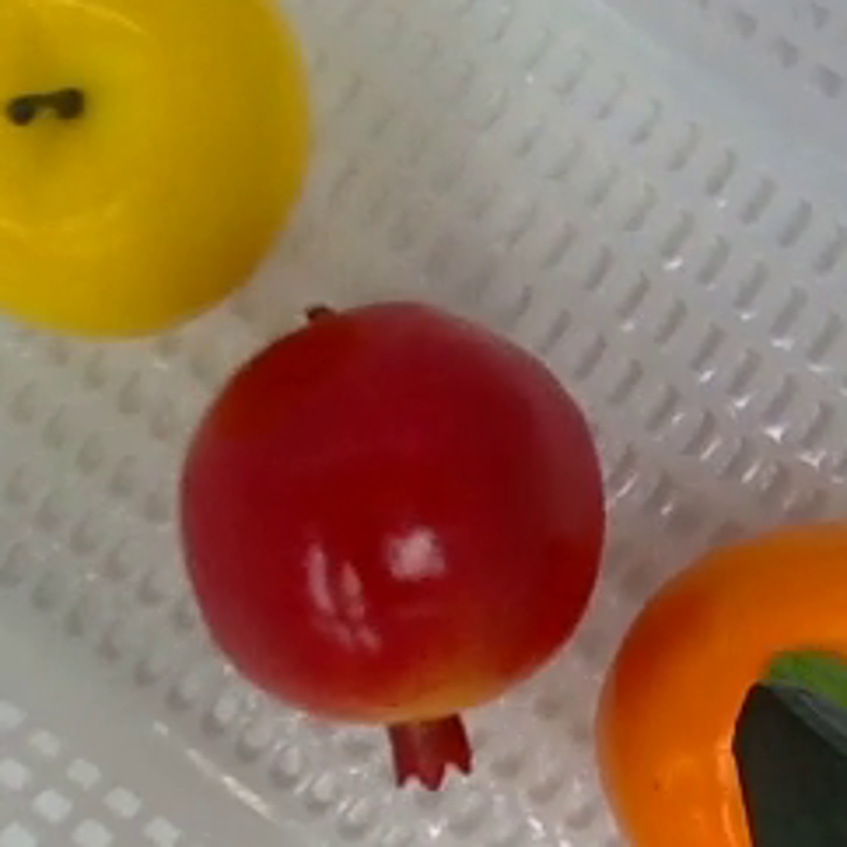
If objects are stored in an array ordered by image column, with index 0 at the left, which gets the last index: the red fruit at (390, 509) or the yellow fruit at (96, 75)? The red fruit
With a barrier placed midway between the red fruit at (390, 509) and the yellow fruit at (96, 75), which side of it in the image, right or left, would the arm reach to grab the yellow fruit at (96, 75)? Left
